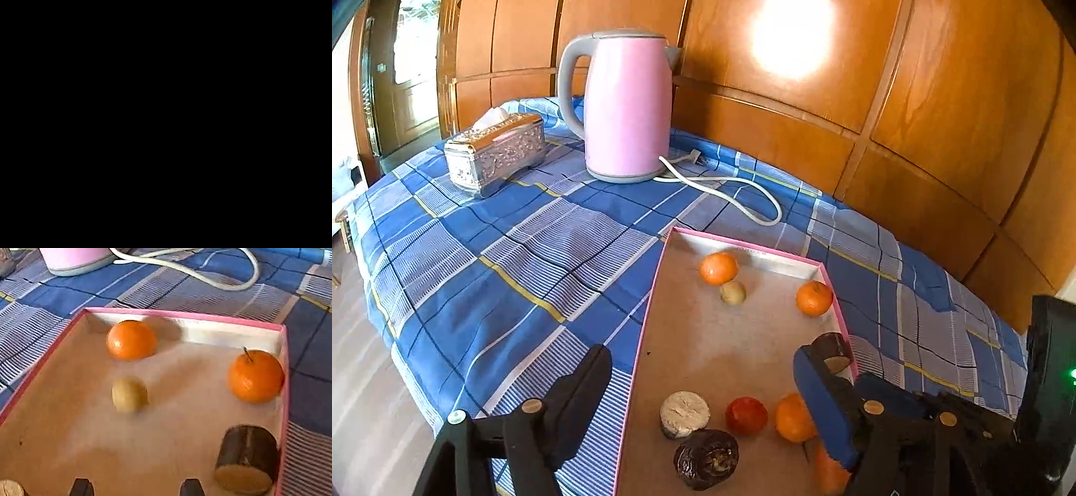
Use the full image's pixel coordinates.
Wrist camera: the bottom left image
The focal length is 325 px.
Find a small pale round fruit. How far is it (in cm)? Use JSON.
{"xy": [129, 396], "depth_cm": 23.4}
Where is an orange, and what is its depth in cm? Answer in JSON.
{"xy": [132, 337], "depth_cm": 26.7}
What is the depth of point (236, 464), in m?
0.16
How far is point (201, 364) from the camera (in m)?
0.26
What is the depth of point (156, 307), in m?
0.34
